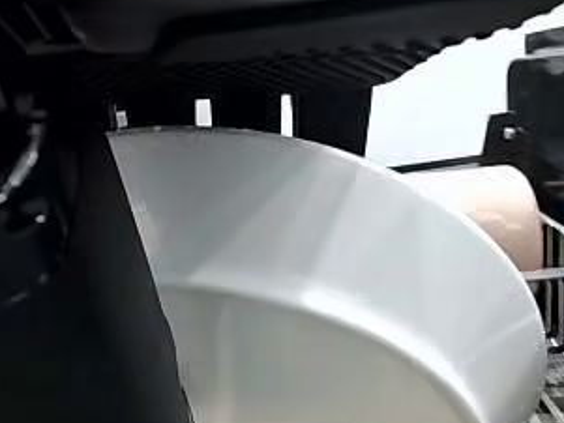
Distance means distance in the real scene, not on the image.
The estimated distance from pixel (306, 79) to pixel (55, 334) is 52mm.
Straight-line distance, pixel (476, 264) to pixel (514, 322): 20mm.
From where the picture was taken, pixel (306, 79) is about 88mm away.
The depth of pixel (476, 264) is 133mm.
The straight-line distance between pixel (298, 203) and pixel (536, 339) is 73mm.
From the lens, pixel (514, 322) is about 142mm away.
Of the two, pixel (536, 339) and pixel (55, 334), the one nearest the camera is pixel (55, 334).
